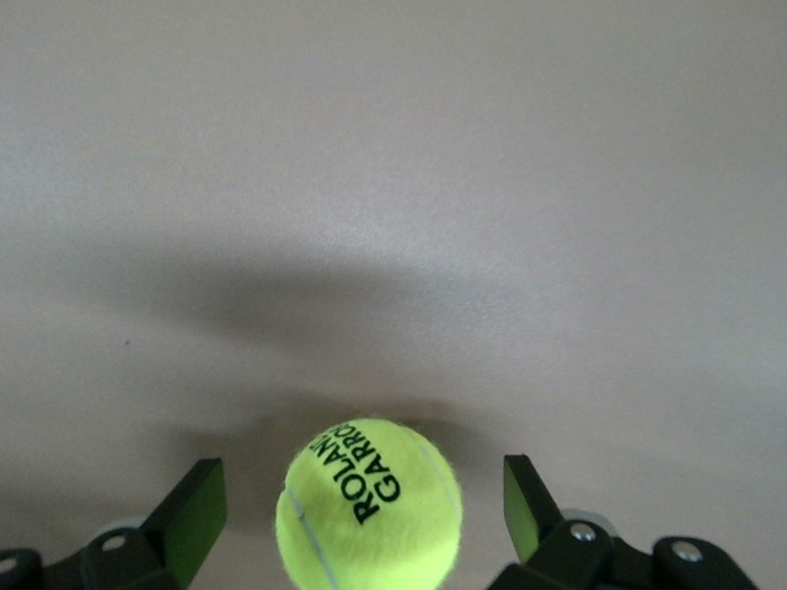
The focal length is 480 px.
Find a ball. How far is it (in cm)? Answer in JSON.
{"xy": [370, 500], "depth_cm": 14.8}
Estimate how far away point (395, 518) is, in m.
0.147
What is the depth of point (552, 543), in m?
0.103
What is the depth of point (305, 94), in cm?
20.2
